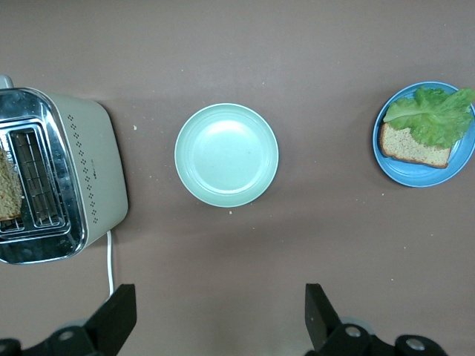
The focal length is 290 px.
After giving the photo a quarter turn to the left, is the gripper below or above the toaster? Above
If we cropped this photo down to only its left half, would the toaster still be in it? Yes
